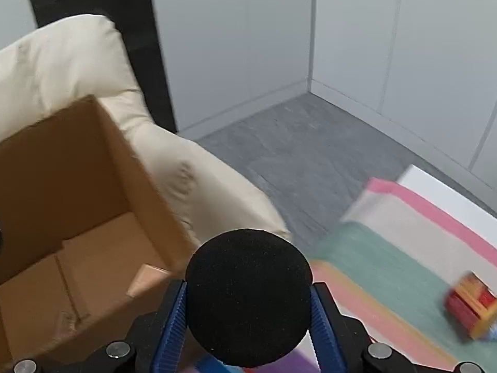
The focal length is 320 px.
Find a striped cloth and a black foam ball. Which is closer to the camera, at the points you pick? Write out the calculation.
Striped cloth: pixel (388, 265), depth ≈ 37.5 cm
Black foam ball: pixel (247, 291), depth ≈ 11.2 cm
Comparison: 11.2 < 37.5
Closer: black foam ball
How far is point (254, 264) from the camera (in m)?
0.117
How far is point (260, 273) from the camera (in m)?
0.115
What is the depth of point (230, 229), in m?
0.390
